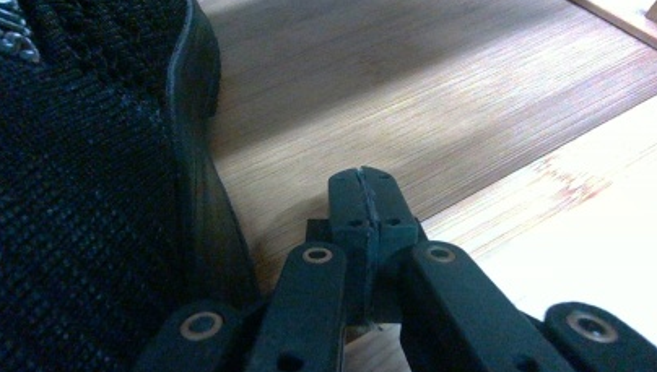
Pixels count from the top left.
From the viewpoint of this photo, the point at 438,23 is 17.3 cm away.
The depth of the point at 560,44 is 16.0 cm.
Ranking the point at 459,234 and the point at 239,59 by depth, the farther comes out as the point at 239,59.
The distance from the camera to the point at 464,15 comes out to 17.5 cm.
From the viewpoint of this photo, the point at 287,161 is 13.3 cm away.
